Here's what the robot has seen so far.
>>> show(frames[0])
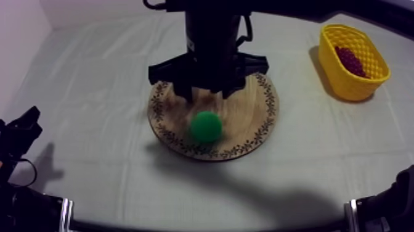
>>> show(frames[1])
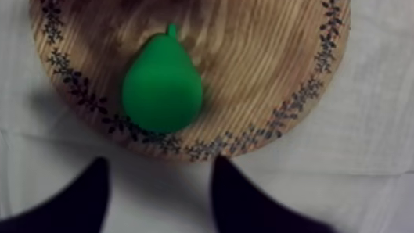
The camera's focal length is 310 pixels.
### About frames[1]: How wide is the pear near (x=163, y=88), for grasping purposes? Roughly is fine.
roughly 6 centimetres

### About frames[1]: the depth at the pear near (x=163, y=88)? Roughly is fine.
roughly 22 centimetres

